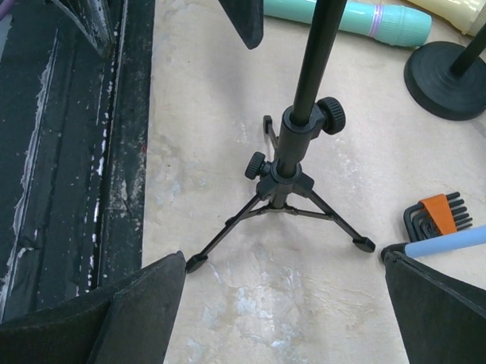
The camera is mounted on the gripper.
To widen the gap between the tan toy microphone at <465, 8> and the thin black tripod-holder pole at <310, 117> by nudging only the thin black tripod-holder pole at <310, 117>, which side of the thin black tripod-holder pole at <310, 117> do you touch, right or left, in the camera's view?
right
If you widened the canvas to add room next to the thin black tripod-holder pole at <310, 117> on the side away from the tan toy microphone at <465, 8>, which edge would you extend, right or left?
left
To centre the black round-base mic holder at <449, 79> in a zoomed-in view, which direction should the image itself be dragged, left or right?
left
Because of the black round-base mic holder at <449, 79>, which side of the frame is the risky lane, right or left?
right
